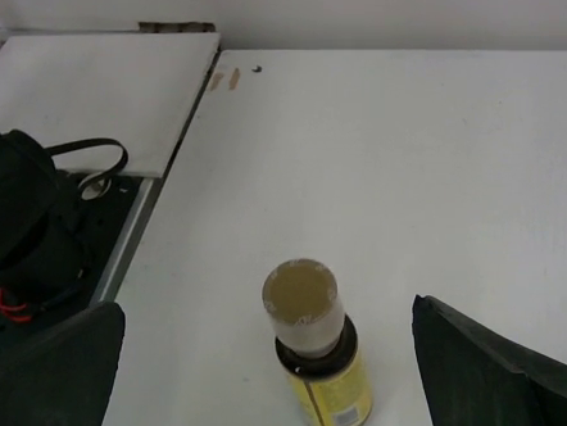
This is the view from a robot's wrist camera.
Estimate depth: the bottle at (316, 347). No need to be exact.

19 centimeters or so.

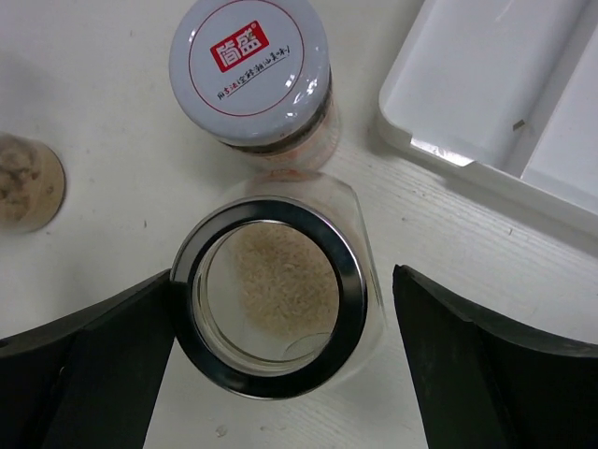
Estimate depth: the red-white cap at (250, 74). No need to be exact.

14 centimeters or so.

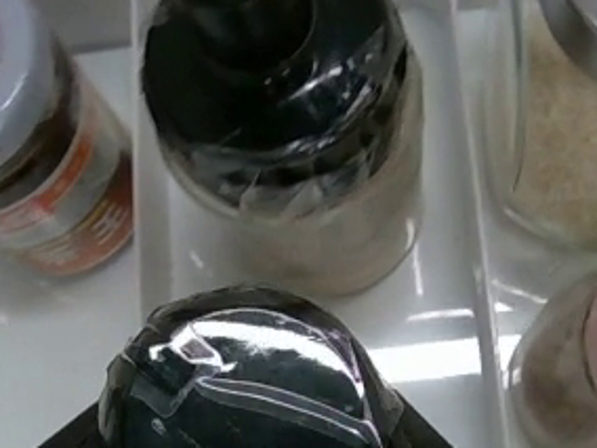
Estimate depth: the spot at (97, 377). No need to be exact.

27 centimeters or so.

